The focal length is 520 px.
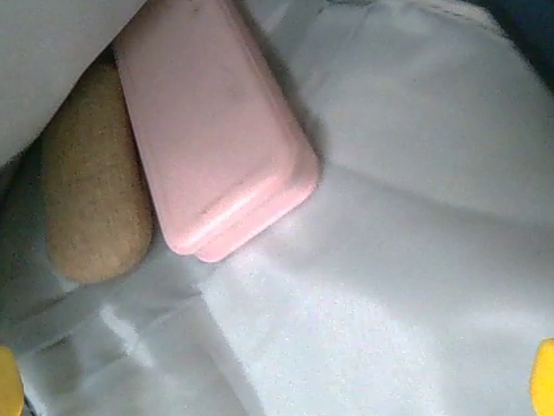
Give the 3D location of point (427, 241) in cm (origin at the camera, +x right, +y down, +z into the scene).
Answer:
(5.9, 1.3, 20.4)

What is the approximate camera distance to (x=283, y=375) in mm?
231

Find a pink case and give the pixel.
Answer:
(213, 121)

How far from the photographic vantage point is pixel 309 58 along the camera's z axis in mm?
267

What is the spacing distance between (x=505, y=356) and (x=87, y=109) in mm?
247

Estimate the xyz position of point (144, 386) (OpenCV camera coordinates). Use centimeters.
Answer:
(-6.3, 8.5, 24.9)

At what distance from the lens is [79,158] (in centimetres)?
28.4

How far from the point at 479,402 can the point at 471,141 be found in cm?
9.8

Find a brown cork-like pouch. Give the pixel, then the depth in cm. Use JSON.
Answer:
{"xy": [96, 186], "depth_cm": 27.6}

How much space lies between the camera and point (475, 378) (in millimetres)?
187

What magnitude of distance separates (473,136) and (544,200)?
3.7 cm

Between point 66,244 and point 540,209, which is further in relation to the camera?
point 66,244

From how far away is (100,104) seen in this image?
0.297m

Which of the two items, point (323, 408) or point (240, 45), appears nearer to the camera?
point (323, 408)

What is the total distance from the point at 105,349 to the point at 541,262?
204mm

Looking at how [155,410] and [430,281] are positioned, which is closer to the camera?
[430,281]

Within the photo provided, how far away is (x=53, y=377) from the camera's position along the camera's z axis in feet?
0.859

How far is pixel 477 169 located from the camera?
0.203m

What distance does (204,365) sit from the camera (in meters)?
0.248
